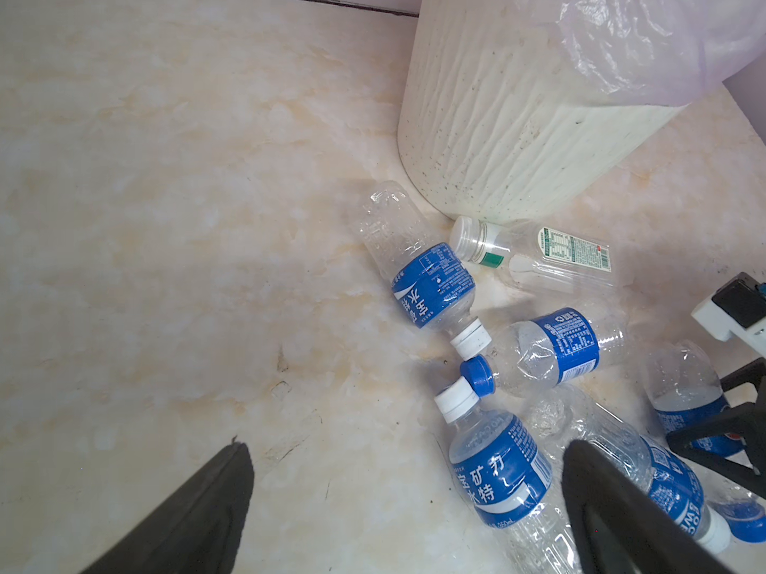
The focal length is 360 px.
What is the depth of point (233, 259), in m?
0.320
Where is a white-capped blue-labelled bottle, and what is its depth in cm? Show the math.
Location: (499, 464)
Edge pixels: (477, 513), (550, 468)
Apparent span = sqrt((550 - 477)^2 + (513 - 468)^2) = 86 px
Real span: about 6.0 cm
Depth = focal length * real span / apparent span = 360 * 6.0 / 86 = 25.1 cm
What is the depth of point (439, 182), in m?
0.361
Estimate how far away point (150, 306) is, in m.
0.288
